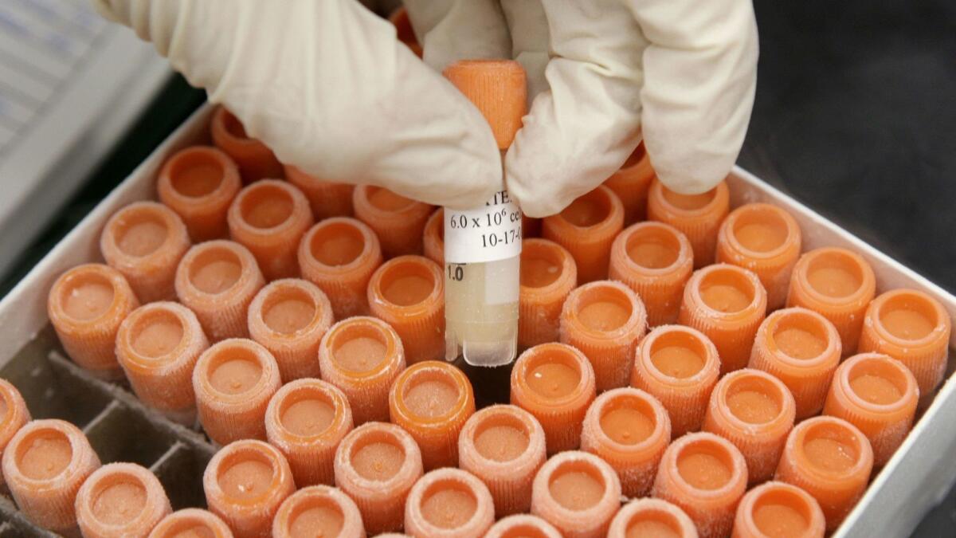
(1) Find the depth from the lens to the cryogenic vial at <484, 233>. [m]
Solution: 0.262 m
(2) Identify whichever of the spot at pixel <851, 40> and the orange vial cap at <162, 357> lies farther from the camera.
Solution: the spot at pixel <851, 40>
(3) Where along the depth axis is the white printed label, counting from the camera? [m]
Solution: 0.262 m
